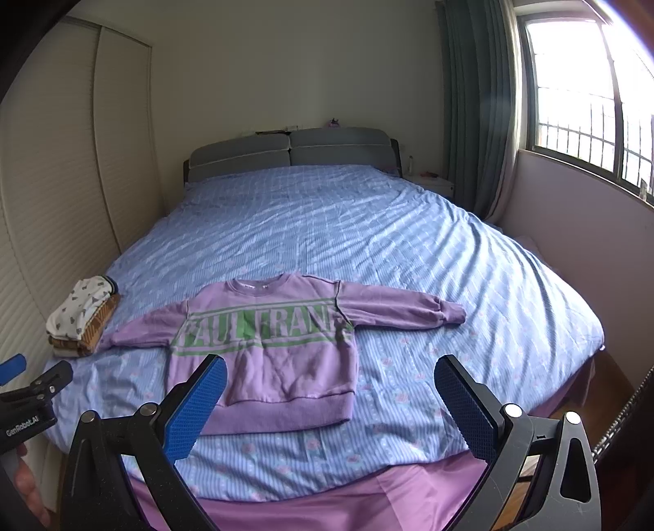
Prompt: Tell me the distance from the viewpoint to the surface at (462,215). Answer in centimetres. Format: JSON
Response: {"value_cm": 106.5}

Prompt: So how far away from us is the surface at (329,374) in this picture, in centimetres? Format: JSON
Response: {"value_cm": 41.4}

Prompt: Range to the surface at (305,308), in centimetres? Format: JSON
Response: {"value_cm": 53.8}

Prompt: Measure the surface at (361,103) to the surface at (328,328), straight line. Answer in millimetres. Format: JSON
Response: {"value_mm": 2283}

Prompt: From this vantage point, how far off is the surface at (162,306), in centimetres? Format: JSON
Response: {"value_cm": 53.9}

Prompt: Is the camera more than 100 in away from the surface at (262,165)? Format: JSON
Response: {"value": false}

